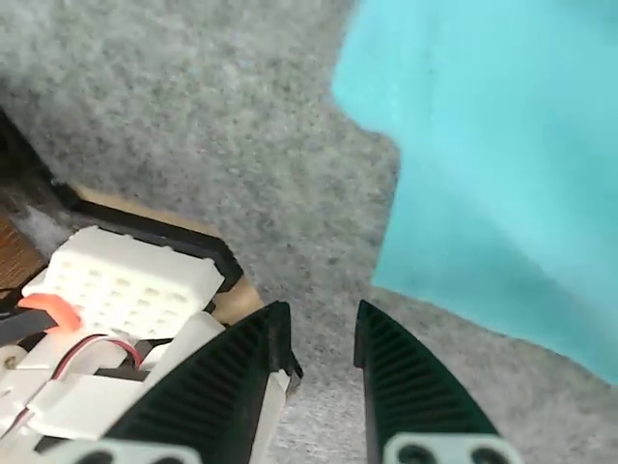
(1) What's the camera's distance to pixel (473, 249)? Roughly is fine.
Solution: 12 cm.
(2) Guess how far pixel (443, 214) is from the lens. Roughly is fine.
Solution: 12 cm.
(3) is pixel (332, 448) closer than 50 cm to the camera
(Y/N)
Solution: Y.
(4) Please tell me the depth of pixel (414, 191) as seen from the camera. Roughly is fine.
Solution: 11 cm.
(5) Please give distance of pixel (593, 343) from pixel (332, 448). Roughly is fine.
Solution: 14 cm.
